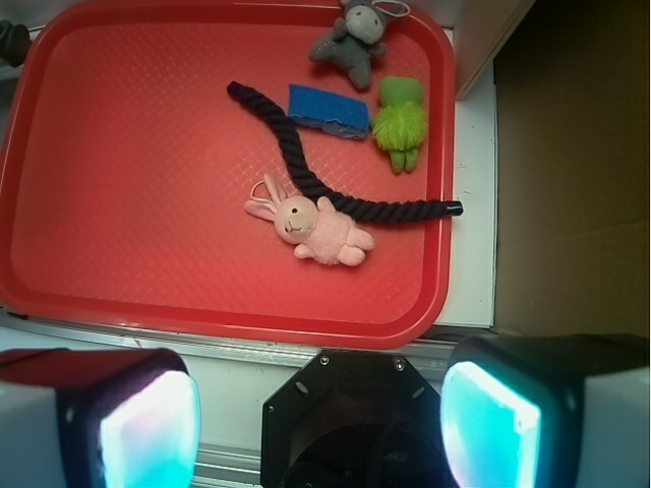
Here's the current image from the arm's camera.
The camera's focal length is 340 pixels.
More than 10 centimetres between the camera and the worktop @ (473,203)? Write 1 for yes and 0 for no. 1
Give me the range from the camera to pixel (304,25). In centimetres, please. Depth: 31.0 centimetres.
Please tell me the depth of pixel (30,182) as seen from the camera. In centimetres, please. About 30.2 centimetres from the camera.
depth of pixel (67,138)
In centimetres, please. About 30.5 centimetres from the camera.
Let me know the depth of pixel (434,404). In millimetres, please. About 241 millimetres.
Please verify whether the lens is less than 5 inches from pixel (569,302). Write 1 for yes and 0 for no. 0
